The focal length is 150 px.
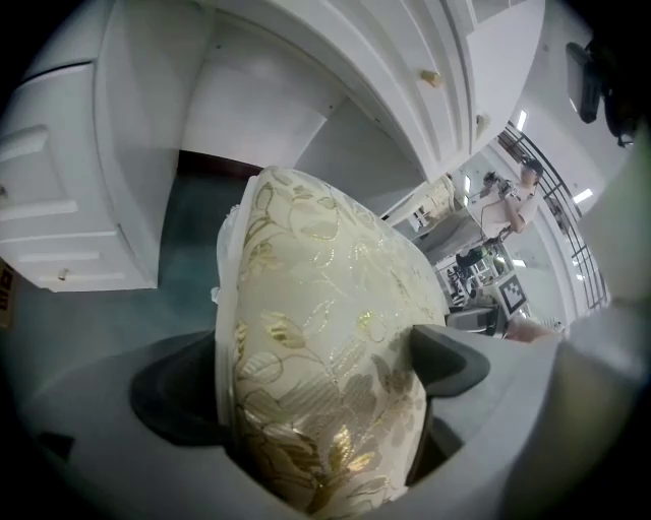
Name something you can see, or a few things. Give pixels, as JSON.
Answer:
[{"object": "white cabinet", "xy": [93, 184]}, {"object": "dressing table", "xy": [123, 164]}]

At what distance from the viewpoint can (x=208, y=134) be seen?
1.418 ft
